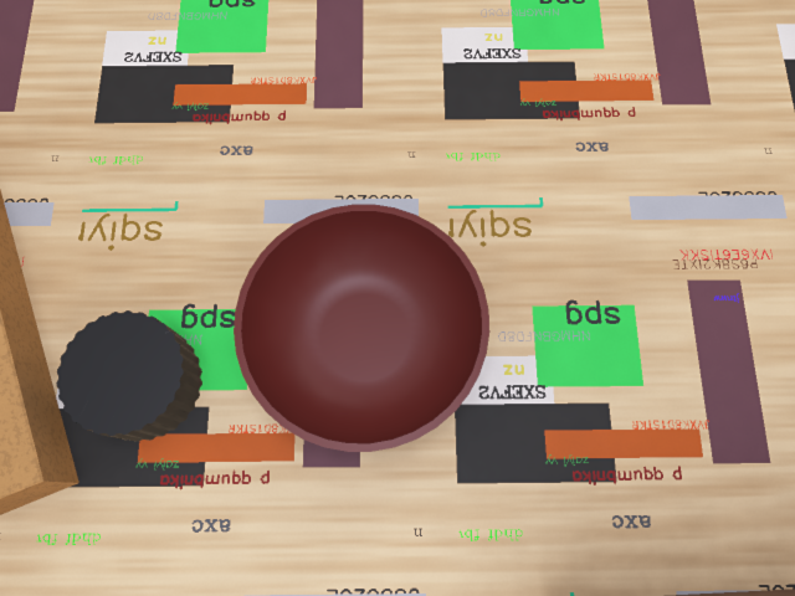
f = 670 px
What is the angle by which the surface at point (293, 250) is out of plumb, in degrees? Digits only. 25
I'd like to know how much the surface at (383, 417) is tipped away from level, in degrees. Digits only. 45
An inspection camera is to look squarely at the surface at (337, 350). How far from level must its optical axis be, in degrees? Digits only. 90
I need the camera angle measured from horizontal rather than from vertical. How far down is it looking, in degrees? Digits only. 73
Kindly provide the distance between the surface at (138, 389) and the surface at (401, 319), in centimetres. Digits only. 11
